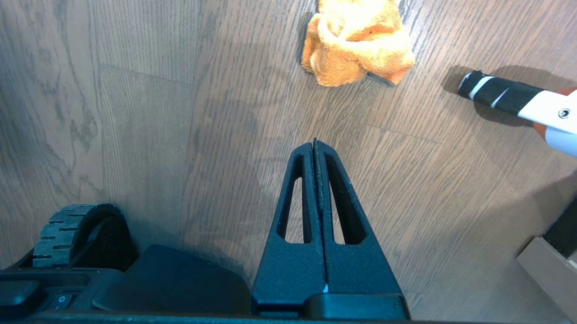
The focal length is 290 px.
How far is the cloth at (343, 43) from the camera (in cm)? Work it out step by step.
Real span ≈ 12.6 cm
Endpoints: (304, 43), (410, 43)
Span in the image = 410 - 304 = 106 px
Distance from the camera = focal length × real span / span in the image = 290 × 12.6 / 106 = 34.5 cm
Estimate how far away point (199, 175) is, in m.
0.48
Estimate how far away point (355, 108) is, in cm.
41.3
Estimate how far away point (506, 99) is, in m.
0.31
